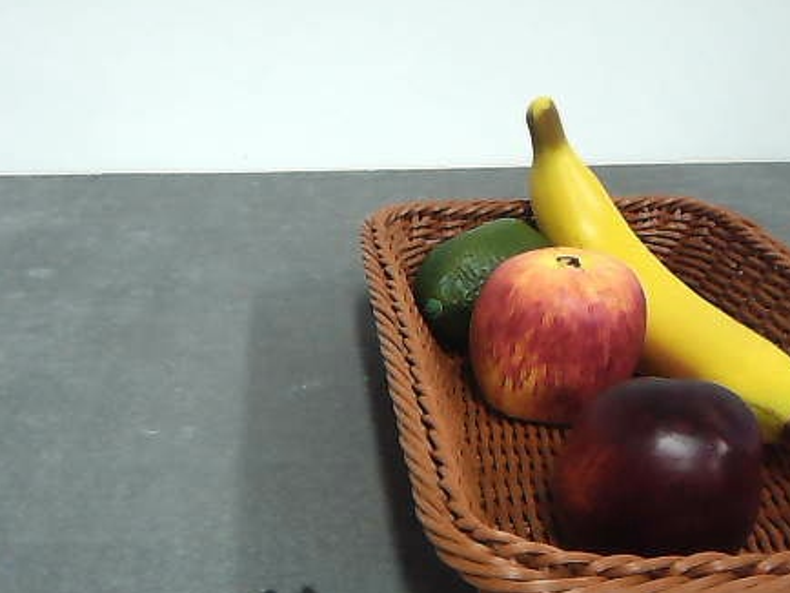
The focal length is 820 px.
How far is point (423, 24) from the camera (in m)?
0.647
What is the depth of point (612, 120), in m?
0.695
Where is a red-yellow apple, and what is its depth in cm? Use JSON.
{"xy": [557, 319], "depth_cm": 31.9}
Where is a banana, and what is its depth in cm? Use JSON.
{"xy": [696, 341], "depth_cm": 34.2}
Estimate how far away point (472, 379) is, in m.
0.389
